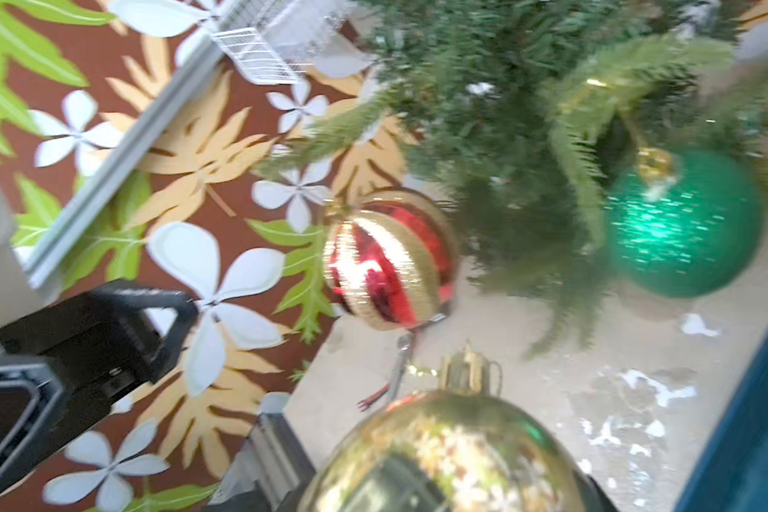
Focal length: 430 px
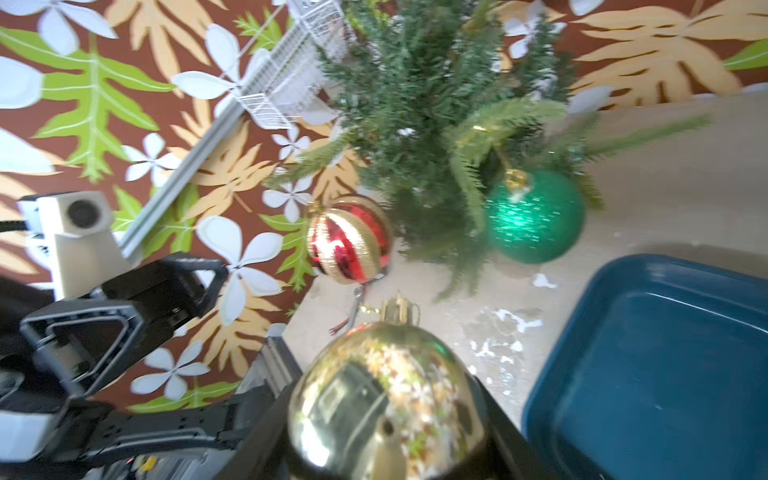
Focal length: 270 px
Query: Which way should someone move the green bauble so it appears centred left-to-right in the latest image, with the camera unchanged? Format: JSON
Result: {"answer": "left"}
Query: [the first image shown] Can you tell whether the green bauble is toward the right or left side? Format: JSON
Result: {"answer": "right"}
